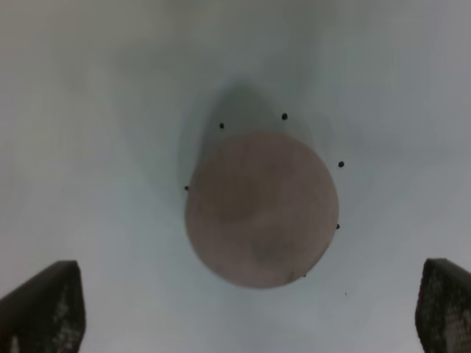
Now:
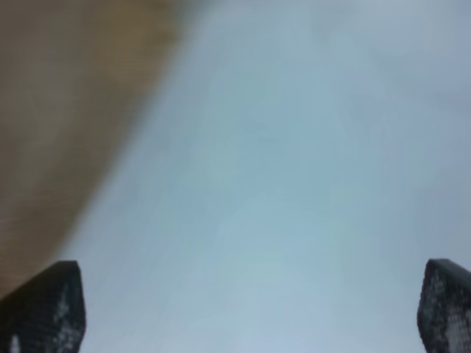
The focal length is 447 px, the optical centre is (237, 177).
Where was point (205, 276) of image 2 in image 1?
out of view
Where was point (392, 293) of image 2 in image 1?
[109, 120]
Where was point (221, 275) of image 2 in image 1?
out of view
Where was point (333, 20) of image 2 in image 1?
out of view
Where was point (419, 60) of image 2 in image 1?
out of view
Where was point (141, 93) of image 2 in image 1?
out of view
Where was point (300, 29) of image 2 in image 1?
out of view
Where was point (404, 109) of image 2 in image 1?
out of view
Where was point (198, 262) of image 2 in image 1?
out of view
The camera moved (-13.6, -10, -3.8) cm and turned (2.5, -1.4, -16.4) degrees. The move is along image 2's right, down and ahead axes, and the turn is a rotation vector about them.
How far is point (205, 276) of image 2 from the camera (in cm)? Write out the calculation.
Same point in image 1: out of view, so can't triangulate
Depth ≈ 26.6 cm
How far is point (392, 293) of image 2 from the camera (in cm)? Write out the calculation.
Same point in image 1: (109, 120)
Lens distortion: small
With the camera's turn undone = (109, 120) rotated by (-2.5, 1.4, 16.4) degrees = (140, 108)
Shift in x = 140 - 392 = -252 px
Pixels from centre = 140 - 237 = -97 px
Depth = (focal length * move right - pixels from centre * move ahead) / shift = (447 * (-13.6) - (-97) * (-3.8)) / (-252) = (-6079.2 - 368.6) / (-252) = -6447.8 / (-252) = 25.6 cm
